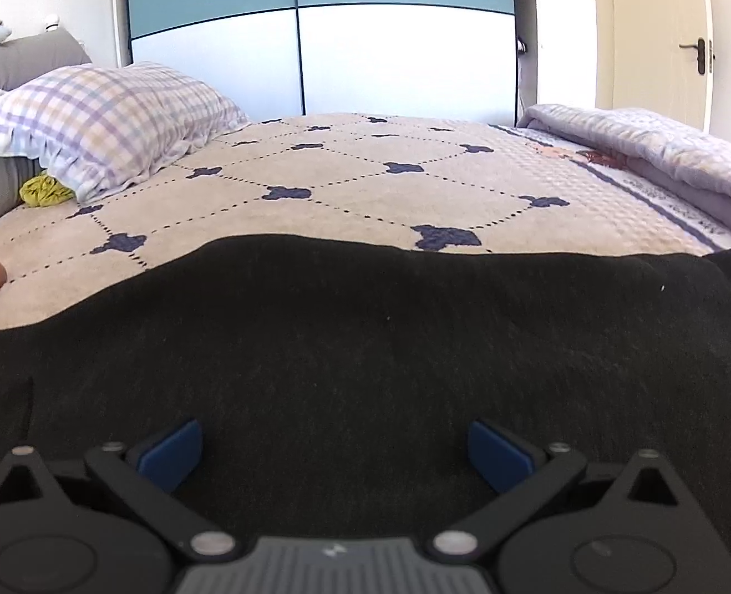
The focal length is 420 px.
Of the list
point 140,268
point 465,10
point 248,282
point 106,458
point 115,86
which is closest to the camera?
point 106,458

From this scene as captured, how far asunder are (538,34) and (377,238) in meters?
1.611

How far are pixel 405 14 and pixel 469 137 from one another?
894mm

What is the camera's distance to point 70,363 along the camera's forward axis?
162 millimetres

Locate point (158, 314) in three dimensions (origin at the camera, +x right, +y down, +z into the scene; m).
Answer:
(-0.097, 0.007, 0.177)

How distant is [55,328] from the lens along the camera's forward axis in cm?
17.3

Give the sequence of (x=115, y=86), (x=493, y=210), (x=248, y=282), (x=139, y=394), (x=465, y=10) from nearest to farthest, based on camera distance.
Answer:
(x=139, y=394)
(x=248, y=282)
(x=493, y=210)
(x=115, y=86)
(x=465, y=10)

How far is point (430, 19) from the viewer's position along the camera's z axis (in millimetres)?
1314

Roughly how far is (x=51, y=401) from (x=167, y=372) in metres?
0.062

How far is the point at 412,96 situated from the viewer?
147.0 cm

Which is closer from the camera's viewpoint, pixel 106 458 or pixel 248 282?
pixel 106 458

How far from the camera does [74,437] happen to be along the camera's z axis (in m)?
0.127

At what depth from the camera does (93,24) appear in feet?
3.519

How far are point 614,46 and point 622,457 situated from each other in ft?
8.590

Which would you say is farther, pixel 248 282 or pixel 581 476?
pixel 248 282

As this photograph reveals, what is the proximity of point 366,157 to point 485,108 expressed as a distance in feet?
3.667

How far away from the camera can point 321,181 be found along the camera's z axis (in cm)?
51.4

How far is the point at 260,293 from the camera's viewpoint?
185 mm

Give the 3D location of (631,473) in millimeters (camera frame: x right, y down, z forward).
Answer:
(61, 38, 73)

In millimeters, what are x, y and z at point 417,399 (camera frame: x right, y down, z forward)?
(20, 39, 155)

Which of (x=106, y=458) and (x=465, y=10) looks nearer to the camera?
(x=106, y=458)

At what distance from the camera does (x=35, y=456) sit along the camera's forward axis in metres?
0.066

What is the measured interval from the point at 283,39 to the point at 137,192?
115.6 centimetres
